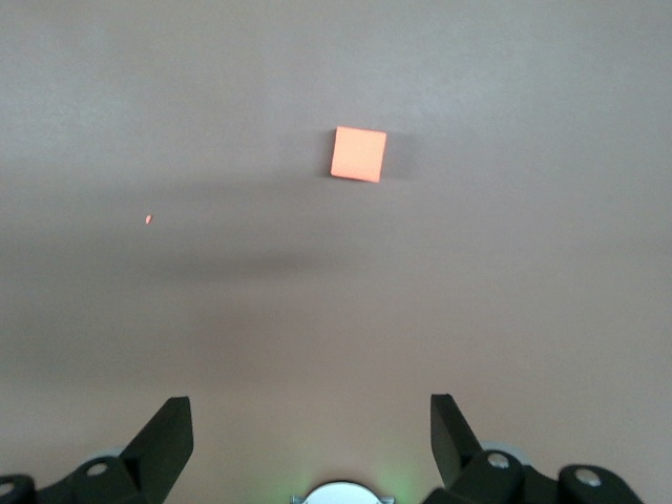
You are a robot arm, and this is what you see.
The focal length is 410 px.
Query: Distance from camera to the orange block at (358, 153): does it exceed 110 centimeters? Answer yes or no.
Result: No.
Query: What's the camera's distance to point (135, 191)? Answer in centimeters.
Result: Approximately 57.6 centimeters.
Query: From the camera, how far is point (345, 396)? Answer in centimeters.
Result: Roughly 66.3 centimeters from the viewpoint.
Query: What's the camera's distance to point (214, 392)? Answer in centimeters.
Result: Roughly 66.8 centimeters.
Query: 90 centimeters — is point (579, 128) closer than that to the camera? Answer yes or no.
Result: Yes.
